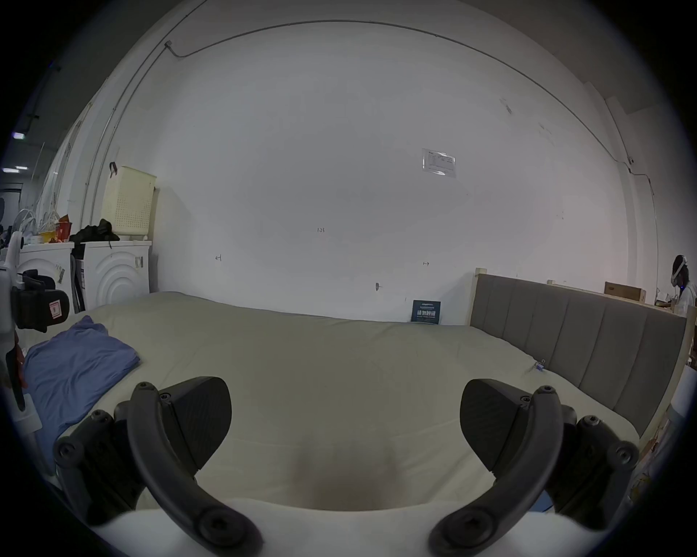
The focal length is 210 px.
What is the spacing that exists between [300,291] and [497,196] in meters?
1.43

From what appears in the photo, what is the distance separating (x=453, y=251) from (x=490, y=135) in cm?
98.5

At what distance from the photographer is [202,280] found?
1.14 meters

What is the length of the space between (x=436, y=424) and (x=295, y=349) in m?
0.49

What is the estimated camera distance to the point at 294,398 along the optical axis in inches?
15.98

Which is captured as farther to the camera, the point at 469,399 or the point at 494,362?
the point at 494,362

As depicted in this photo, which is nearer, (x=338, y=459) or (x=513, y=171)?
(x=338, y=459)

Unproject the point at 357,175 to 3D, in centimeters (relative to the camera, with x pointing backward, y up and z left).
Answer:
(-108.0, 58.8, -4.8)

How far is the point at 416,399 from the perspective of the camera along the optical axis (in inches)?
16.80

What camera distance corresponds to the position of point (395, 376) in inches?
21.06

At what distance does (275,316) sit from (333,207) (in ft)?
2.15

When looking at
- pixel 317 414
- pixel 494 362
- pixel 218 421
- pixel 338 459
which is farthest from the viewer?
pixel 494 362

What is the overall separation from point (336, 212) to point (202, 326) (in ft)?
2.87

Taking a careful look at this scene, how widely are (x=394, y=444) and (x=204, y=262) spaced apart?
1.38 m

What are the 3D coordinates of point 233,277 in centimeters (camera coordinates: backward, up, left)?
(-113.6, 0.8, 69.9)

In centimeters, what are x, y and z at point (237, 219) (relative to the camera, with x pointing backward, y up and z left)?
(-110.2, 36.2, 67.0)

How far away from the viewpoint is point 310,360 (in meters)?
0.59

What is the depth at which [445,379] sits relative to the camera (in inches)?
20.01

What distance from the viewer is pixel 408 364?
0.61 metres

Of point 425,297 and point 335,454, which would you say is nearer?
point 335,454

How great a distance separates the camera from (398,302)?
1.15 meters

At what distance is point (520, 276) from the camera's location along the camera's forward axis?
114.0 cm

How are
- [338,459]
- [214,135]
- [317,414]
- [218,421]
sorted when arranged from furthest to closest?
[214,135]
[317,414]
[338,459]
[218,421]
